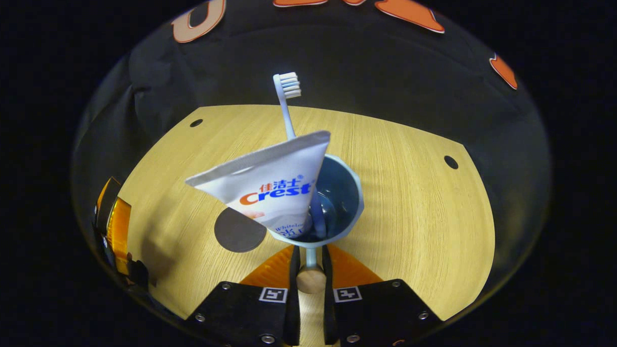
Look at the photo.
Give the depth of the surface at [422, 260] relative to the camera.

About 14.7 cm.

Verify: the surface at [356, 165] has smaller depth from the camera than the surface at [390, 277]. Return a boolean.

False

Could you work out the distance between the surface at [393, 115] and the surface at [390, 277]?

About 42.0 cm.

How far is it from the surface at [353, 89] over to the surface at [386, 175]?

About 27.5 cm.

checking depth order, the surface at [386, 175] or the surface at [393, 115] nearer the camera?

The surface at [386, 175].

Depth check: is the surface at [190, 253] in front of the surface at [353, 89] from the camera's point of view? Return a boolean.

True

